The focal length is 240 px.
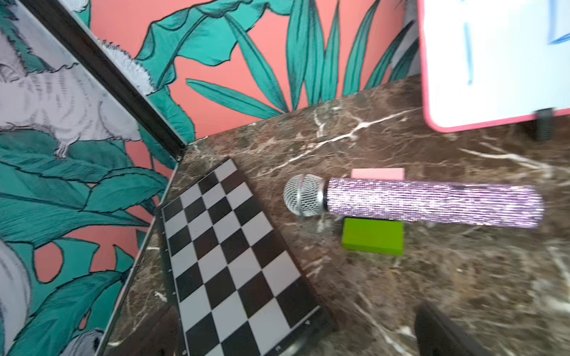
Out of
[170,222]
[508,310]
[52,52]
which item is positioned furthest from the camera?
[52,52]

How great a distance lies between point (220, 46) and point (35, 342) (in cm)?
45.4

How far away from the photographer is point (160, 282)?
332 mm

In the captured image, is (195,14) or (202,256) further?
(195,14)

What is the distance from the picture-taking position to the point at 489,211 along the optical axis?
203 millimetres

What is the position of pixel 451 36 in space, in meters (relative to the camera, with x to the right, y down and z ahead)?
(0.176, -0.139, 0.248)

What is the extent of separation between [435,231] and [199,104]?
1.503 ft

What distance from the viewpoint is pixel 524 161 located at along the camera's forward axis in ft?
0.80

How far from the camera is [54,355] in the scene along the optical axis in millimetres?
315

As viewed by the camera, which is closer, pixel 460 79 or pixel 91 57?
pixel 460 79

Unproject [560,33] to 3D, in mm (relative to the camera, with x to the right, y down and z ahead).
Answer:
(265, -130, 221)

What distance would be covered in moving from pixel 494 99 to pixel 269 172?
29.3cm

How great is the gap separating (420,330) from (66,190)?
18.20 inches

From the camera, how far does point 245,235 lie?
0.29 m

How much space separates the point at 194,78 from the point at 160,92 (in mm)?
82

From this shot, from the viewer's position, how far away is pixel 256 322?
0.23 meters

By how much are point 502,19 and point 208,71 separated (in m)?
0.42

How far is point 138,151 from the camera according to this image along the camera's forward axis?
19.46 inches

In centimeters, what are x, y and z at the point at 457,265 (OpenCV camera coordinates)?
(15.9, 7.5, 21.5)

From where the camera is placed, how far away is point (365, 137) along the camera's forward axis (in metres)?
0.35

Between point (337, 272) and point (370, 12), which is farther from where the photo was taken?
point (370, 12)

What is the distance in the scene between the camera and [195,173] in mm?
457

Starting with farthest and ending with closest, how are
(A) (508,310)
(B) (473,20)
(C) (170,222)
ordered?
(C) (170,222)
(B) (473,20)
(A) (508,310)
